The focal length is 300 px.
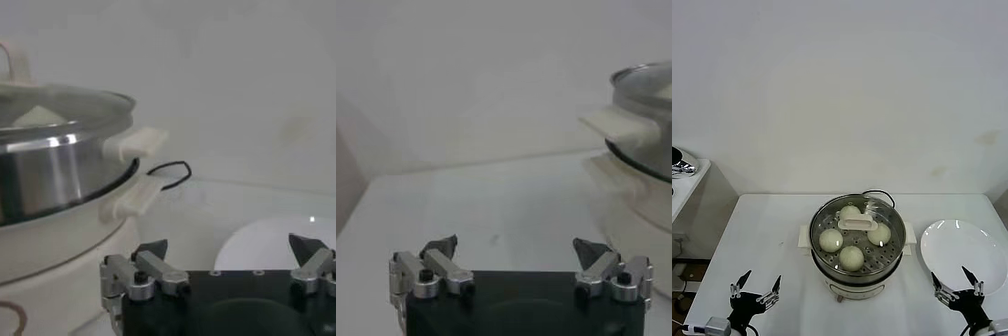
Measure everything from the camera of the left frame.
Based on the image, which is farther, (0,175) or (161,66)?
(161,66)

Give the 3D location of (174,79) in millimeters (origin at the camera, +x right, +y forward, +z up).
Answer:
(15, 644, 186)

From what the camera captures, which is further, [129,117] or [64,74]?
[64,74]

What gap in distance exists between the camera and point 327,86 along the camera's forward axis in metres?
0.565

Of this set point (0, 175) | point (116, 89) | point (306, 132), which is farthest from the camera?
point (116, 89)

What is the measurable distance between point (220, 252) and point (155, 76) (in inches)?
15.89

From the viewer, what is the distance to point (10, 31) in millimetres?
700

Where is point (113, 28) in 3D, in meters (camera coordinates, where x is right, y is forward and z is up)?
(-0.108, 0.642, 0.284)

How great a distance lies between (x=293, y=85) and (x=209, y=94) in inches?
6.85

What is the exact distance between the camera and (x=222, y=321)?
122 millimetres

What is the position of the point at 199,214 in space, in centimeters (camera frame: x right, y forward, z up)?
(6.0, 55.7, -8.6)

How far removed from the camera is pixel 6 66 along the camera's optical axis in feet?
2.395

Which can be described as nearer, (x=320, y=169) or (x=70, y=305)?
(x=70, y=305)

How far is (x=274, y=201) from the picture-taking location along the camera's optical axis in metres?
0.597

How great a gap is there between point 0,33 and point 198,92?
44.3cm

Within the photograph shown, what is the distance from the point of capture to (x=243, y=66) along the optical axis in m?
0.597

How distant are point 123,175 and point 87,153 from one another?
68mm

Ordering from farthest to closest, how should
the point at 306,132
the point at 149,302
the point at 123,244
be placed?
the point at 306,132 → the point at 123,244 → the point at 149,302

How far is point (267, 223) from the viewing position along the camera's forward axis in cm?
47.5

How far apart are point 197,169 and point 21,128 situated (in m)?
0.489

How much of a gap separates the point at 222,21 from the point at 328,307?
57.5 centimetres

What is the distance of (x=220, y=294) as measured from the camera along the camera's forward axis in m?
0.140

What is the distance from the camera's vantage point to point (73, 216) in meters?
0.286
